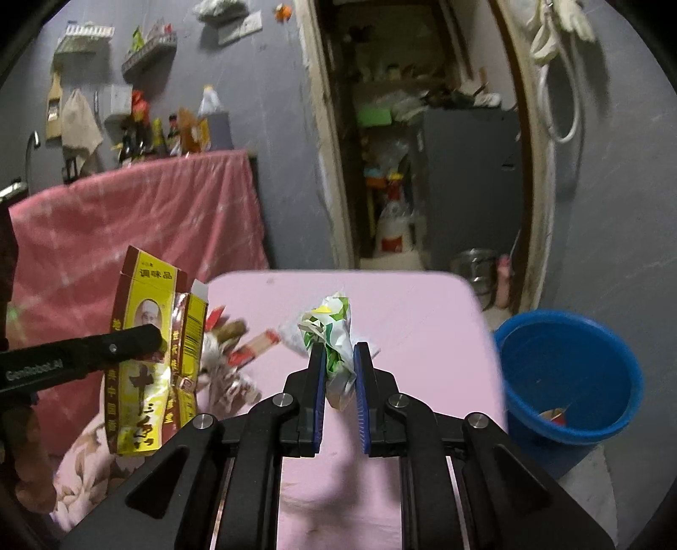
[request] How far does the camera sit from point (153, 469), in centimeters? Round it. Return JSON.
[reply] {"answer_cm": 4}
[request] Does point (356, 324) or point (396, 171) sit farther from the camera? Return JSON.
[reply] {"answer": "point (396, 171)"}
[request] Estimate depth: point (207, 129). Use centimeters. Round it. Return JSON.
[reply] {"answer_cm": 57}
[request] Checking: how far is point (246, 133) from my camera right now, in centimeters? Round it. Return JSON.
[reply] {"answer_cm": 71}
[request] Estimate how far from the lens point (296, 352) is. Use centimeters. Round it. Return JSON.
[reply] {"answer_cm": 26}
